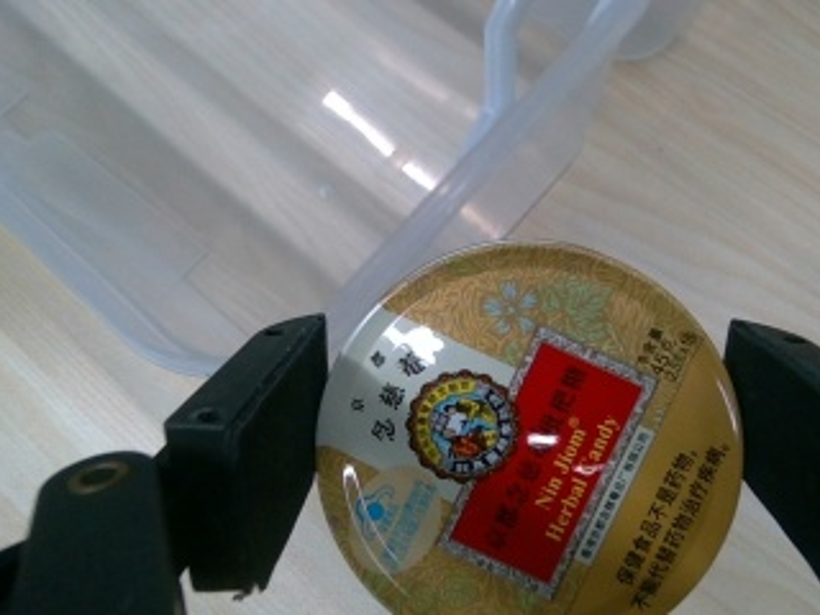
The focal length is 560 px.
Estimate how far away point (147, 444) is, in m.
0.218
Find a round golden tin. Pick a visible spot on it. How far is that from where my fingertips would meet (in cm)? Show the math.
Where the fingertips would meet: pixel (512, 339), depth: about 11.2 cm
Round golden tin: pixel (531, 429), depth: about 7.6 cm
Forward = object depth - fingertip depth = 7.6 - 11.2 = -3.6 cm
Right of the fingertips: about 0.0 cm
Down from the fingertips: about 1.0 cm
Total distance = sqrt(forward^2 + right^2 + down^2) = sqrt((-3.6)^2 + 0.0^2 + 1.0^2) = 3.7 cm
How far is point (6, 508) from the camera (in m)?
0.212
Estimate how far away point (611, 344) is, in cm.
7.6
